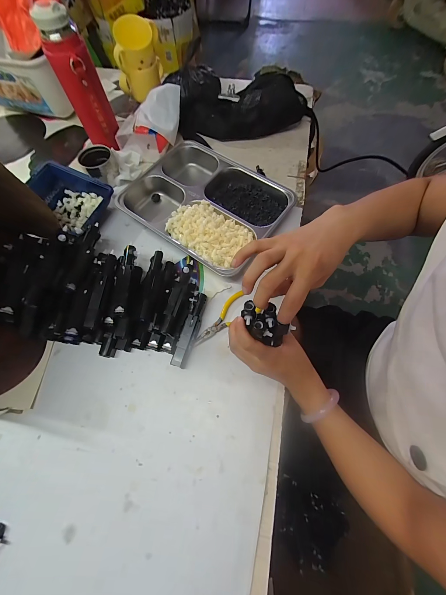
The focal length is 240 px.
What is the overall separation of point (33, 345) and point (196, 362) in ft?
0.876

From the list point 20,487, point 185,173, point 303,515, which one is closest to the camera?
point 20,487

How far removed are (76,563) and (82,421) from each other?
156mm

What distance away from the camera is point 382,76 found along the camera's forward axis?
1772mm

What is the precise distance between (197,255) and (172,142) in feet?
0.930

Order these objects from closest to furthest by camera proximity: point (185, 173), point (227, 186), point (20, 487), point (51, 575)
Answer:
point (51, 575)
point (20, 487)
point (227, 186)
point (185, 173)

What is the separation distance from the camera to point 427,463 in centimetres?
21.3

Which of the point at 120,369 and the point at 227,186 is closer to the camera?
the point at 120,369

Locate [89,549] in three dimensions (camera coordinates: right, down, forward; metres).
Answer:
(-0.166, 0.312, 0.295)

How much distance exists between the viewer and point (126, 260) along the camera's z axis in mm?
382

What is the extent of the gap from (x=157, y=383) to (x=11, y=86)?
70.3 centimetres

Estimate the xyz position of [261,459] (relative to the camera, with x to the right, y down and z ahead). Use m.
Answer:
(0.052, 0.218, 0.321)

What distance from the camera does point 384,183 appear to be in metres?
1.378

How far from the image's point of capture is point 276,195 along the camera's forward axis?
444 mm

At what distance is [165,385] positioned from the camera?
36.4cm

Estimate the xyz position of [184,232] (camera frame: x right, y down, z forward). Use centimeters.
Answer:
(-6.5, -11.1, 40.6)

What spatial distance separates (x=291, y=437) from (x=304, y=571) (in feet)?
1.132

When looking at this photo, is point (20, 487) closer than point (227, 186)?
Yes

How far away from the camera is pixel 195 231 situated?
40.5 cm

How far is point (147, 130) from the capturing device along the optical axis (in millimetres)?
466

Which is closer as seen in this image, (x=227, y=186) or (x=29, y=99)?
(x=227, y=186)

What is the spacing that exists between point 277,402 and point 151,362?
201mm

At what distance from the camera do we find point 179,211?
0.423 metres
